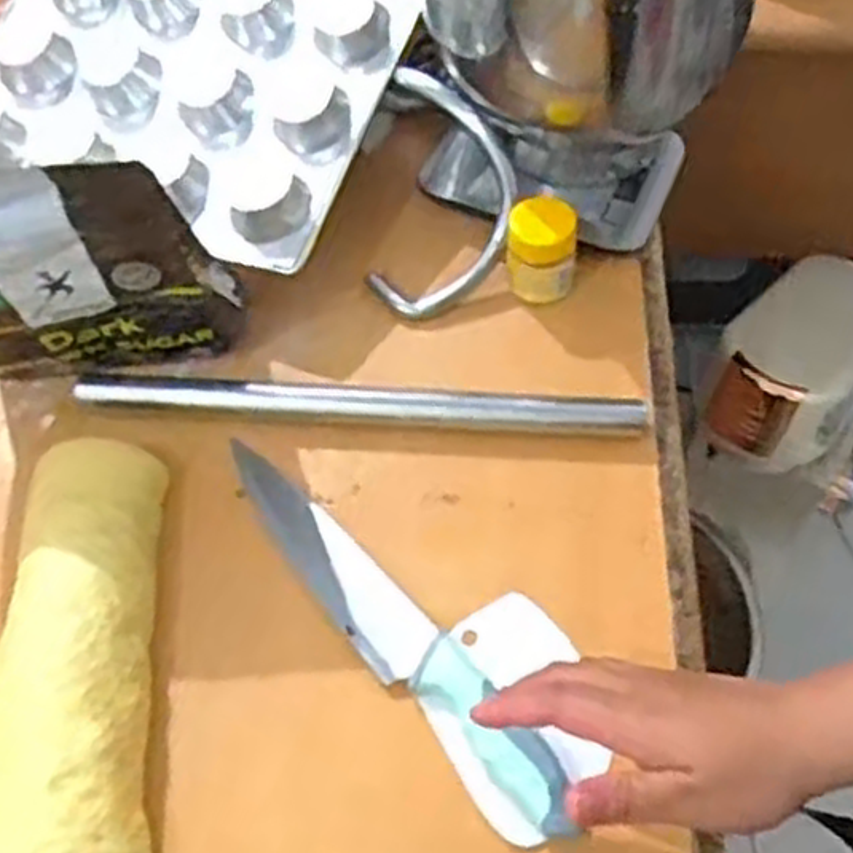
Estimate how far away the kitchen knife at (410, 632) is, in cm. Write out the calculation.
Edges: (239, 440), (556, 841)
Physical span across the view ~ 28.3 cm
Span in pixels = sqrt((556 - 239)**2 + (841 - 440)**2) = 511 px
Focal length ~ 1120 px
Depth = focal length * physical span / span in pixels = 1120 * 28.3 / 511 = 62.0 cm
